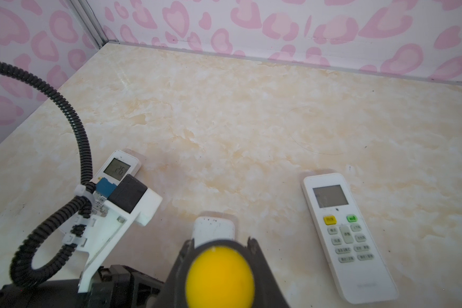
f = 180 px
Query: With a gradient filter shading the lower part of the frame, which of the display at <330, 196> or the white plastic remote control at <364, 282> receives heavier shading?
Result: the white plastic remote control
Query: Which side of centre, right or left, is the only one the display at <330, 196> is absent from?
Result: left
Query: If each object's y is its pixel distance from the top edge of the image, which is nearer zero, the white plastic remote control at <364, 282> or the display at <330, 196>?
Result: the display
